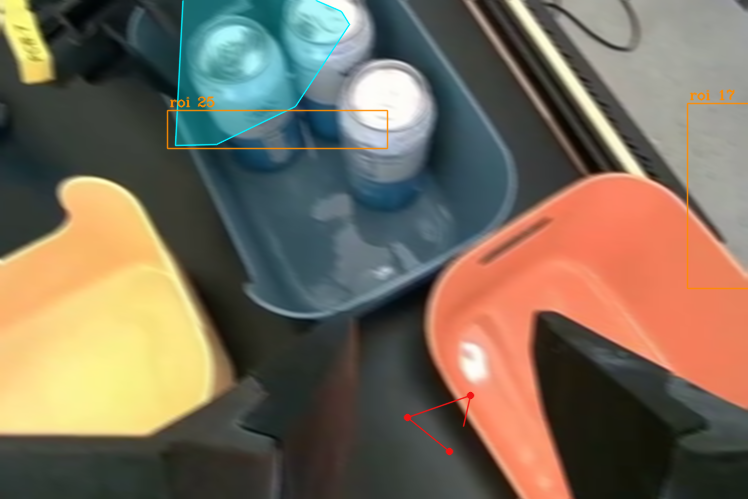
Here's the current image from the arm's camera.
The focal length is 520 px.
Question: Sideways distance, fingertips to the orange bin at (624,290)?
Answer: Right by 17.3 cm

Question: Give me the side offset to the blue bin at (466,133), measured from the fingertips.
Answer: Right by 4.0 cm

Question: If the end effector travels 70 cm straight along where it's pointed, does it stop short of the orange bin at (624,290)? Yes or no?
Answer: No

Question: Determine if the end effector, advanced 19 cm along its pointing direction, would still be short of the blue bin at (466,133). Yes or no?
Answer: Yes

